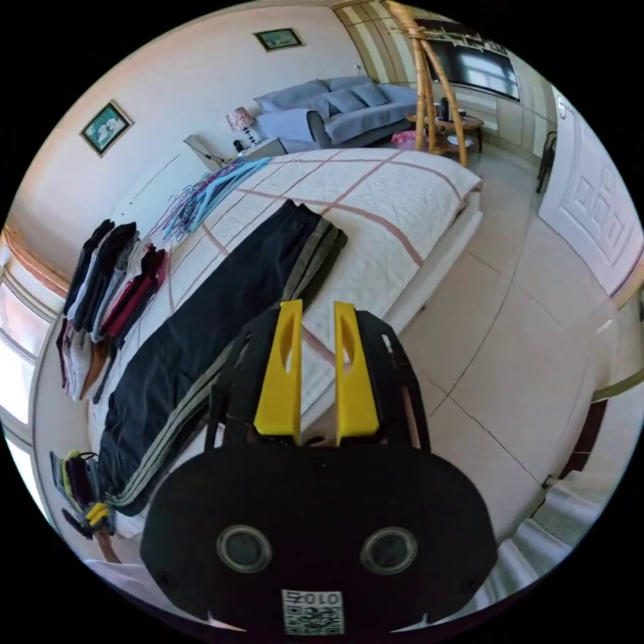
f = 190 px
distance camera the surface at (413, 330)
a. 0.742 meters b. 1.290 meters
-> a
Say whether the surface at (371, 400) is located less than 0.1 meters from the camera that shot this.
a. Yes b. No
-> a
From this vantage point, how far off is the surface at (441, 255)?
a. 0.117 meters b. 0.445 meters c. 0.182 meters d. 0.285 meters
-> d
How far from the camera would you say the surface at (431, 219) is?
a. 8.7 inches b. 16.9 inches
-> a
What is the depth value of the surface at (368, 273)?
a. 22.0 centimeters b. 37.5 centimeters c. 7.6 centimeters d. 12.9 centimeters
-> a
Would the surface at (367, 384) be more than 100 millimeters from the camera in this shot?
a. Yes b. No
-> b
